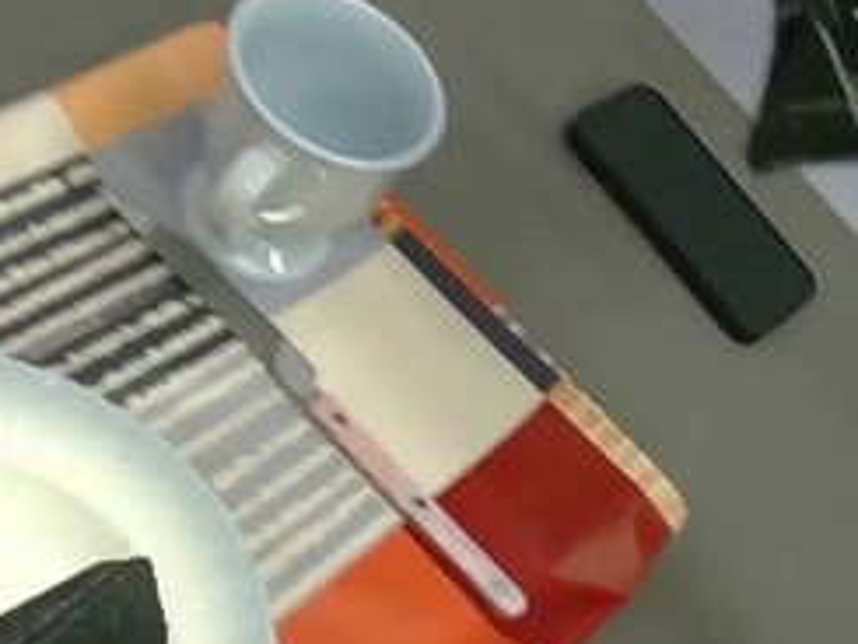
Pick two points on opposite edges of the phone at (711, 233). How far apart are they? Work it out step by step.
True size ≈ 14.9 cm
Endpoints: (599, 101), (782, 317)
Size in the image = √((782 − 599)² + (317 − 101)²) = 283 px
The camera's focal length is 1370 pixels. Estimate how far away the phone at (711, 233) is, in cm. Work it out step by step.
Distance = focal length × true size / size in the image = 1370 × 14.9 / 283 = 72.1 cm
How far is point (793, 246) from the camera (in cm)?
74.6
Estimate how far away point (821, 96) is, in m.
0.51
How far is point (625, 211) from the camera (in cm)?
70.4
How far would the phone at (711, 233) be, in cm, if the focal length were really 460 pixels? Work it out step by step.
Distance = focal length × true size / size in the image = 460 × 14.9 / 283 = 24.2 cm
